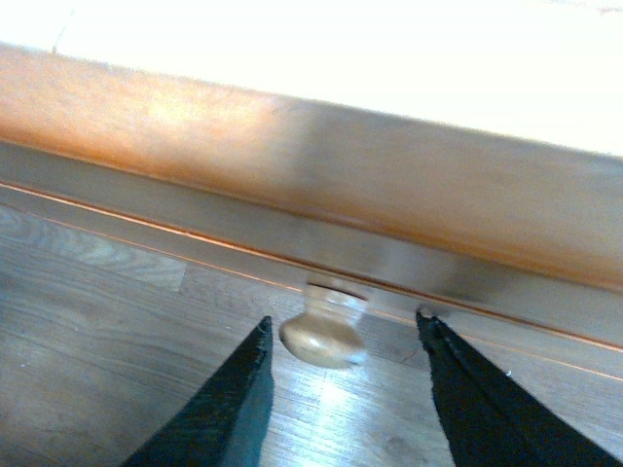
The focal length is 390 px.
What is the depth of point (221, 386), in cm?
7.2
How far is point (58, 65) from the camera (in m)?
0.07
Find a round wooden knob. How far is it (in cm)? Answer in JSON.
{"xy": [323, 337], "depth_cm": 10.2}
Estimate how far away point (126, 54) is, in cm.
7.9
